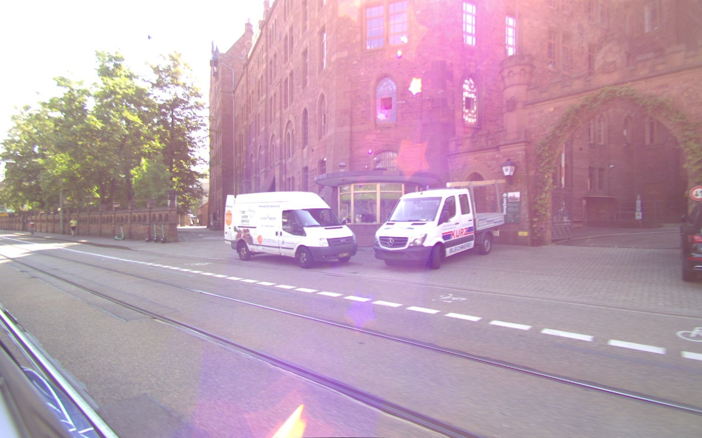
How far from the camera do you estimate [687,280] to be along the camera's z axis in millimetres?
7785

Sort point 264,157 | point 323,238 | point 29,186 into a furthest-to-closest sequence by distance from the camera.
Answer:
point 29,186
point 264,157
point 323,238

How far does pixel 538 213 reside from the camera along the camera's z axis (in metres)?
14.3

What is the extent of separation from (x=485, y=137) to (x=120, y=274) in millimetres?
14727

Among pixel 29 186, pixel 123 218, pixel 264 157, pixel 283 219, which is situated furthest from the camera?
pixel 29 186

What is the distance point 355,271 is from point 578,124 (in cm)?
974

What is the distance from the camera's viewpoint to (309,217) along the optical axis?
13.3 m

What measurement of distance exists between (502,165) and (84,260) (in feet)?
57.7

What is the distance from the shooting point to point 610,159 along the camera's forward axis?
23.9 meters

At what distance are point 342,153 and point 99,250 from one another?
14708mm

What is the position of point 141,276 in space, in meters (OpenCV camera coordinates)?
(-5.75, 1.60, 10.27)

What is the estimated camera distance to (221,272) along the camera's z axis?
1097 cm

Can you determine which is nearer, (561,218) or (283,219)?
(283,219)

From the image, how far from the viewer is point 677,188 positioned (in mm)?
22983

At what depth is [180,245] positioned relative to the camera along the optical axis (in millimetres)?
22340

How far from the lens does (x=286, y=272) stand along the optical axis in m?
11.3

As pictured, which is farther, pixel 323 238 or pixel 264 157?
pixel 264 157

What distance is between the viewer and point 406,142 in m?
18.1

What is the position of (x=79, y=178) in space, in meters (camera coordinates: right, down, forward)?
(-26.86, -3.84, 36.81)

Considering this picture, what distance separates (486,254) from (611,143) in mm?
17753

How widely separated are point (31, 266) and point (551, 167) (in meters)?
19.2

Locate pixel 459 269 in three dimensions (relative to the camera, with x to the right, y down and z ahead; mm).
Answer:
(3289, 1458, 10523)

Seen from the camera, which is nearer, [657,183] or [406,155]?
[406,155]
